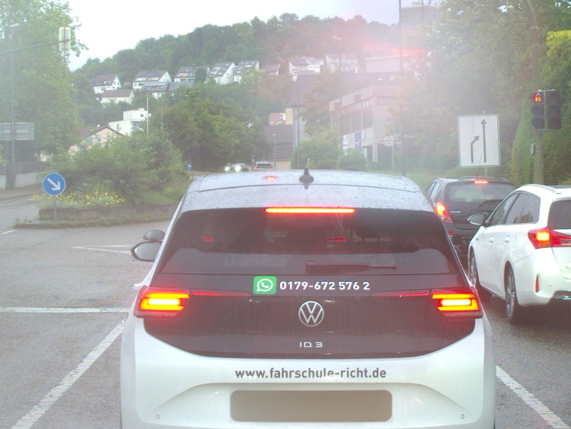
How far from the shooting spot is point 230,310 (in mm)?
5813

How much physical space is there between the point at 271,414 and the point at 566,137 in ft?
92.7

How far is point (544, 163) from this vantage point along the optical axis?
33735mm

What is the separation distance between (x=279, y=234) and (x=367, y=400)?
799 millimetres

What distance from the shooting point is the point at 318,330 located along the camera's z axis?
5.79 meters

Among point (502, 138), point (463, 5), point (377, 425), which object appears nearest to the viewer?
point (377, 425)

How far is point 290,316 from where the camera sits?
5.83 m

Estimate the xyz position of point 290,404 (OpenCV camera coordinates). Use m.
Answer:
(0.02, 0.81, 5.73)

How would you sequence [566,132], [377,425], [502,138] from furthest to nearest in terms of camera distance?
[502,138] → [566,132] → [377,425]

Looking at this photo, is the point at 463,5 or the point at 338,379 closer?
the point at 338,379

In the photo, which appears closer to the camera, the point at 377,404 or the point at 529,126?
the point at 377,404

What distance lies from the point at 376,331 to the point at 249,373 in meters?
0.58

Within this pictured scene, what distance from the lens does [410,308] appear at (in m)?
5.85

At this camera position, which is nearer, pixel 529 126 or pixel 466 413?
pixel 466 413

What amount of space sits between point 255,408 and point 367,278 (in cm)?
74

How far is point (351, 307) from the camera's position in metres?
5.83

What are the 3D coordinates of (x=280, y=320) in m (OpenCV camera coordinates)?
(-0.02, 0.46, 5.80)

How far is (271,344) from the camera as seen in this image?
227 inches

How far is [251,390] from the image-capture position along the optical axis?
572 cm

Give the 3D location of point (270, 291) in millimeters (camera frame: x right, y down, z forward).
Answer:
(-67, 329, 5802)

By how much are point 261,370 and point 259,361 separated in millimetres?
98

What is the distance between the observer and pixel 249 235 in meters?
5.87

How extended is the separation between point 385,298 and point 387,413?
20.3 inches
